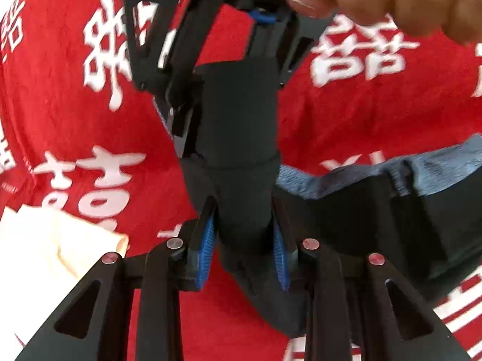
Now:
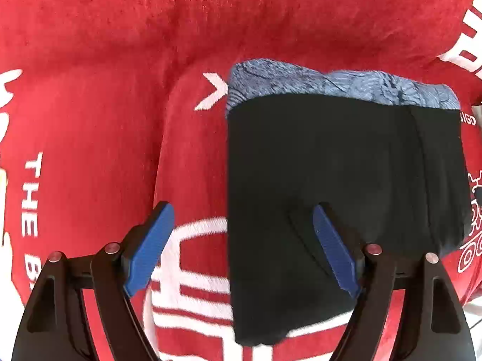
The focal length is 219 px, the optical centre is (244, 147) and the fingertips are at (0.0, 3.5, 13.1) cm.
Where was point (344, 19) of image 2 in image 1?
[406, 98]
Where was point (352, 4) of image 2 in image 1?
[409, 85]
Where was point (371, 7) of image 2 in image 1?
[420, 82]
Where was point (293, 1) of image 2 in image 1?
[375, 95]
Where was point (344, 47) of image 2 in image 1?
[410, 118]
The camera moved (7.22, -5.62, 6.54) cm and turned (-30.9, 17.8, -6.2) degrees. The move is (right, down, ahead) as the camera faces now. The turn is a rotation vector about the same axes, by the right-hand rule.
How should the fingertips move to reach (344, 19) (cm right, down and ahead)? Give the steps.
In image 1: (406, 98)
Lens distortion: too large to triangulate
Estimated depth ≈ 18.2 cm
Right of the camera ≈ 10.4 cm
Down from the camera ≈ -13.3 cm
Offset = (right, down, depth) − fingertips = (10.4, -13.3, 18.2) − (0.0, 3.5, 13.1) = (10.4, -16.8, 5.1) cm
Would the fingertips close on that exact spot? no
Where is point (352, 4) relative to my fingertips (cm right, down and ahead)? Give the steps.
In image 1: (409, 85)
Lens distortion: too large to triangulate
Estimated depth ≈ 16.3 cm
Right of the camera ≈ 10.6 cm
Down from the camera ≈ -14.1 cm
Offset = (right, down, depth) − fingertips = (10.6, -14.1, 16.3) − (0.0, 3.5, 13.1) = (10.6, -17.6, 3.2) cm
Would the fingertips close on that exact spot? no
